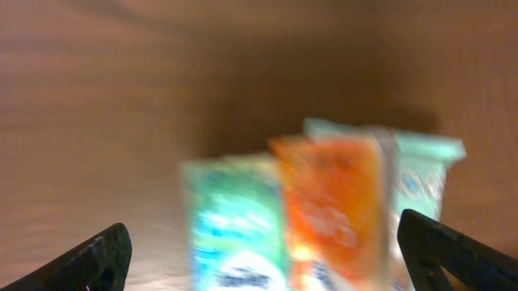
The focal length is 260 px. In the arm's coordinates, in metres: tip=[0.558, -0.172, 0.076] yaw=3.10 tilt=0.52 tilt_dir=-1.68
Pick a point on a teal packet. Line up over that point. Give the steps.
Teal packet: pixel (235, 226)
Going straight down, the gripper lands at: (252, 215)
Error right in the picture ≈ -0.010 m
Error up in the picture ≈ -0.005 m
Picture right, in the arm's axes = (cos(yaw), sin(yaw)) = (cos(3.10), sin(3.10)) = (-0.999, 0.042)
Picture up, in the arm's axes = (-sin(yaw), cos(yaw)) = (-0.042, -0.999)
Move = error right · picture right + error up · picture up = -0.010 · (-0.999, 0.042) + (-0.005) · (-0.042, -0.999) = (0.010, 0.005) m
Target = tip + move = (0.558, -0.172) + (0.010, 0.005) = (0.568, -0.167) m
Distance to move = √(0.010² + 0.005²) = 0.011 m
Already lined up (within 0.02 m)? 0.011 < 0.02, so yes
